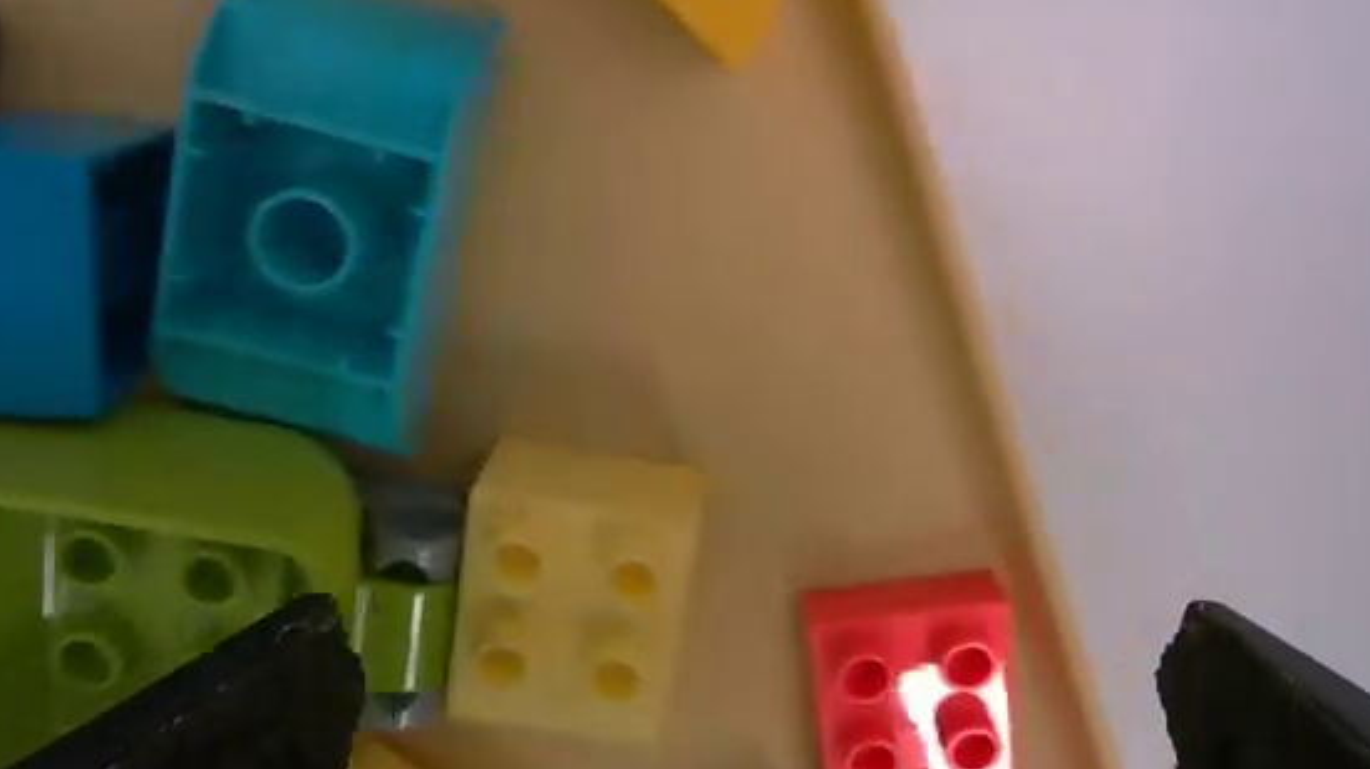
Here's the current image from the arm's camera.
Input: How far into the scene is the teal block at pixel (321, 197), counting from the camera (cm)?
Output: 11.9 centimeters
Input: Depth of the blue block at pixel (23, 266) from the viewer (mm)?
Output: 110 millimeters
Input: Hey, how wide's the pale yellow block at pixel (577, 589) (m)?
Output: 0.032 meters
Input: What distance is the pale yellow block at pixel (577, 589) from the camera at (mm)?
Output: 138 millimeters
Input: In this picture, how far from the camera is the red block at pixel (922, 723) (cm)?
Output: 15.8 centimeters
